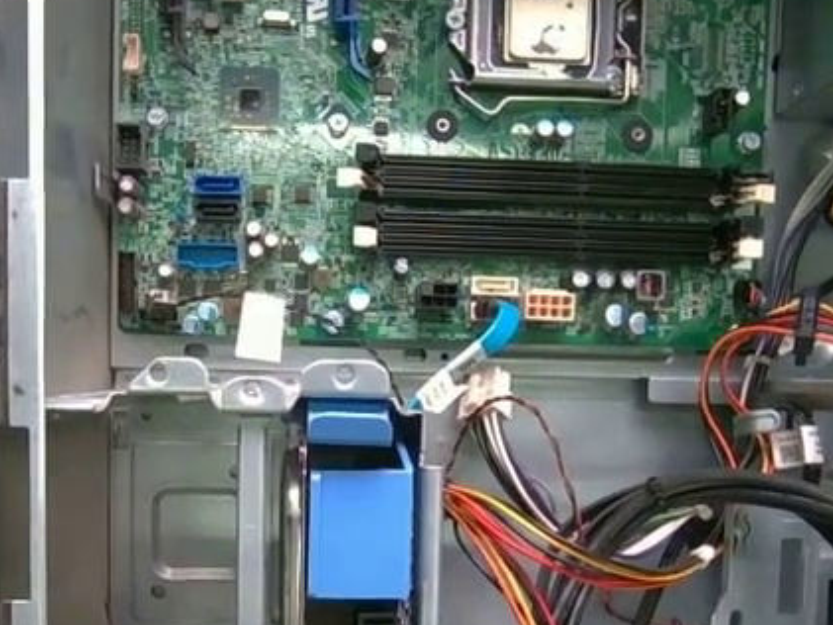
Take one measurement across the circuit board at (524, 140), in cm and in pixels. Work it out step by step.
Physical span ≈ 24.5 cm
Endpoints: (118, 135), (761, 144)
Span in pixels = √((761 − 118)² + (144 − 135)²) = 643 px
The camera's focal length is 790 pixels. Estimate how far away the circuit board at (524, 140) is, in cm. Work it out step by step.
Distance = focal length × physical span ÷ span in pixels = 790 × 24.5 ÷ 643 = 30.1 cm
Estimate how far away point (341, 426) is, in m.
0.153
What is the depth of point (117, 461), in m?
0.310
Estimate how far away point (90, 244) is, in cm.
26.5
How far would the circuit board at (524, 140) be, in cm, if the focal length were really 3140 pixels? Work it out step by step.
Distance = focal length × physical span ÷ span in pixels = 3140 × 24.5 ÷ 643 = 119.6 cm
